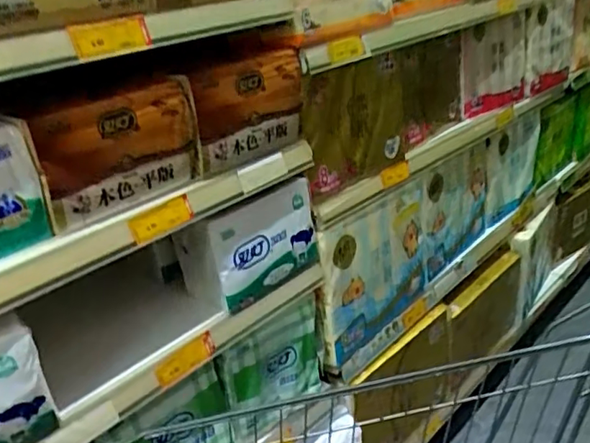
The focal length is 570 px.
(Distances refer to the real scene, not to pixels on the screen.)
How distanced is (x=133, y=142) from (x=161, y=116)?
5.3 centimetres

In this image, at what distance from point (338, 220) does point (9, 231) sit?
0.58 m

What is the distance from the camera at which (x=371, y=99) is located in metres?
1.03

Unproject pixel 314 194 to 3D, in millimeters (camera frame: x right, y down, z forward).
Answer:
(34, -48, 1016)

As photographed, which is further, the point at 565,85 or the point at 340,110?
the point at 565,85

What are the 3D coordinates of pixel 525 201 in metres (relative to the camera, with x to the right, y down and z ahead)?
(0.667, -0.057, 1.657)

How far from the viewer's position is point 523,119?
60.07 inches

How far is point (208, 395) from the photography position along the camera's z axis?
1009mm

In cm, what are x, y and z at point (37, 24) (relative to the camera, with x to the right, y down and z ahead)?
(-32.0, -24.4, 71.1)

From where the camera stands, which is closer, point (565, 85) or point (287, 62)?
point (287, 62)

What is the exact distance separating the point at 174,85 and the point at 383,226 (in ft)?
1.82

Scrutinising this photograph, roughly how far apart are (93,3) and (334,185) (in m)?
0.50

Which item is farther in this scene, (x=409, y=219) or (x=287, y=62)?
(x=409, y=219)

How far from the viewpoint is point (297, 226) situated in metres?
1.00

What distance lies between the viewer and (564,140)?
175.8cm

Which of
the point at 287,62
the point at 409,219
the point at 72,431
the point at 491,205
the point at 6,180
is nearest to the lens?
the point at 6,180

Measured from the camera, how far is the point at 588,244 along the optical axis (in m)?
2.05

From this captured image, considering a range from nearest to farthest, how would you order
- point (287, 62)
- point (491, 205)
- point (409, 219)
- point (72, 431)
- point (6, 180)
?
point (6, 180)
point (72, 431)
point (287, 62)
point (409, 219)
point (491, 205)

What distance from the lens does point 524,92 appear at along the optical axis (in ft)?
4.88

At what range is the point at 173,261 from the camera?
1.02 meters

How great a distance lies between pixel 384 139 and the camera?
3.638 feet

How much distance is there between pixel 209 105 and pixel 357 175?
0.35m

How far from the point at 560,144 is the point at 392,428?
99.7 centimetres
